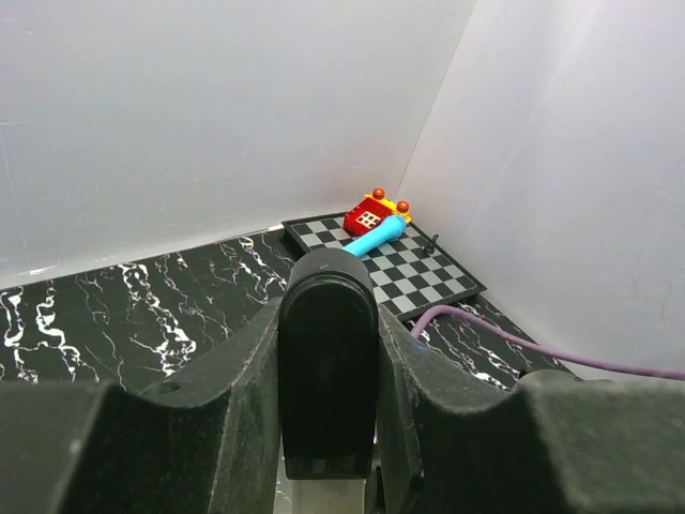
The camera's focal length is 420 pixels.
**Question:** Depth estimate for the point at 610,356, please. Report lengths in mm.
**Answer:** ~744 millimetres.

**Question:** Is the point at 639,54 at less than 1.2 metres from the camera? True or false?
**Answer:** True.

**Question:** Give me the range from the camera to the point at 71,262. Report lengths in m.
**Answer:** ~0.659 metres.

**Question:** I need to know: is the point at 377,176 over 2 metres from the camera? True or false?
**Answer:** False.

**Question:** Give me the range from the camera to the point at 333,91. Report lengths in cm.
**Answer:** ~77.0 centimetres.

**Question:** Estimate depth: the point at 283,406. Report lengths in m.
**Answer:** ~0.122 metres.

